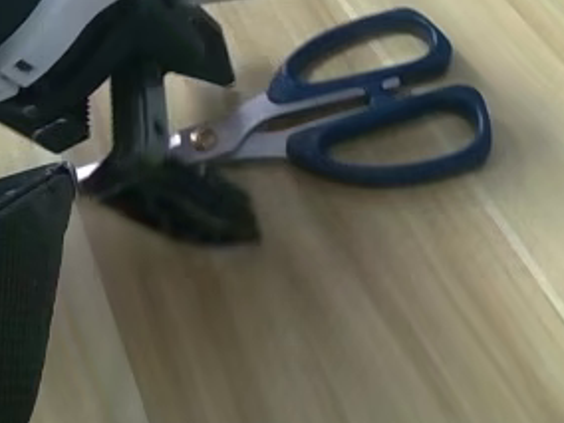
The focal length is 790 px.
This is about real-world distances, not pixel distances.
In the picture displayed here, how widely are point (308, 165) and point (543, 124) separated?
0.335ft

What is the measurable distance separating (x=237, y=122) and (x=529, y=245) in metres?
0.128

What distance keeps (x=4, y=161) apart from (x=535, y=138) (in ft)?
0.761

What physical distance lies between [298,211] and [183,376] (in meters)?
0.078

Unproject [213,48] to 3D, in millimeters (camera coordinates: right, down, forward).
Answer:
(-25, -59, 281)

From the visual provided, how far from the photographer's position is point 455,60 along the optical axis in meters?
0.352

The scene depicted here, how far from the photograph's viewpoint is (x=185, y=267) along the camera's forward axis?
30.8 centimetres

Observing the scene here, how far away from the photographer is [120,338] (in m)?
0.295

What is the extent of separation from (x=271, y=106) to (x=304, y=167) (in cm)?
3.3

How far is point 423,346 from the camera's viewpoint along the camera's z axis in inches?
11.25

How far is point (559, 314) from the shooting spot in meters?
0.289

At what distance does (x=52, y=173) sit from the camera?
100mm

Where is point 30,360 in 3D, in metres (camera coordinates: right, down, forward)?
(-0.028, 0.016, 0.088)

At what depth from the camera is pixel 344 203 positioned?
318 millimetres

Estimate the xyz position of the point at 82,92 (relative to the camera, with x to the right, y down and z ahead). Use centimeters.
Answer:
(-6.3, -3.8, 24.6)

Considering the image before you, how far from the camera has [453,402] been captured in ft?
0.904

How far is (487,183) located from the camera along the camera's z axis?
318 mm

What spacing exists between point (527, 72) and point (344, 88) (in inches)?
3.29
